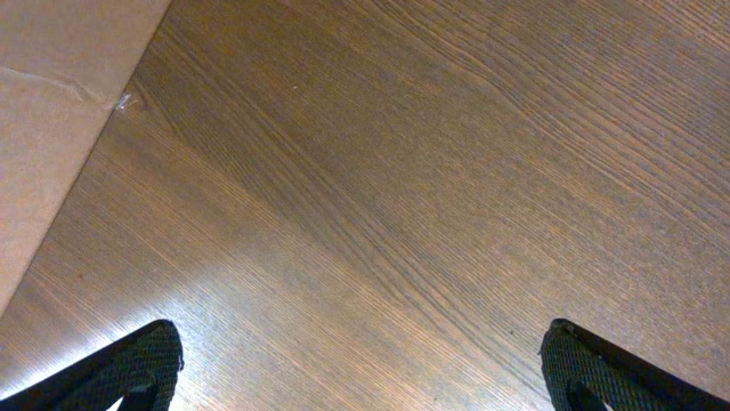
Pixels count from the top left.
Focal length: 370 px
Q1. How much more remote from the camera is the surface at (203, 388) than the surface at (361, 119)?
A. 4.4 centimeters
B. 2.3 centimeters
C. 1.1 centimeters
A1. A

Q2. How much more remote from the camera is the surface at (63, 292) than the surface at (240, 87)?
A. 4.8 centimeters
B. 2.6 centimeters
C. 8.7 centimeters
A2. A

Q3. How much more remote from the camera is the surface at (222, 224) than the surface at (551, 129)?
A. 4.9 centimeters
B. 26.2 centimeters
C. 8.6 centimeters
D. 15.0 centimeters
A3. A

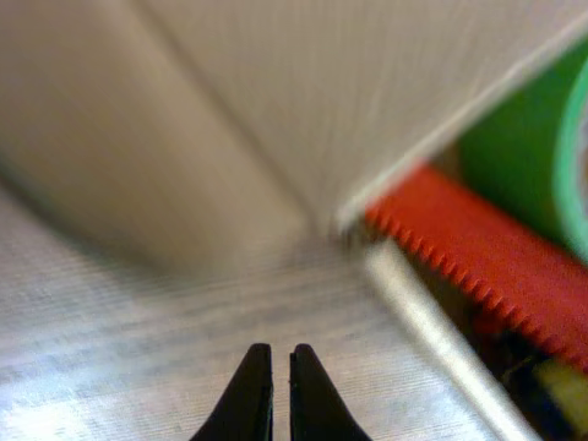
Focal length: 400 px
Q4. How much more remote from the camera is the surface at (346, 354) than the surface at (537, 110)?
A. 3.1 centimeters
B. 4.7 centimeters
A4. B

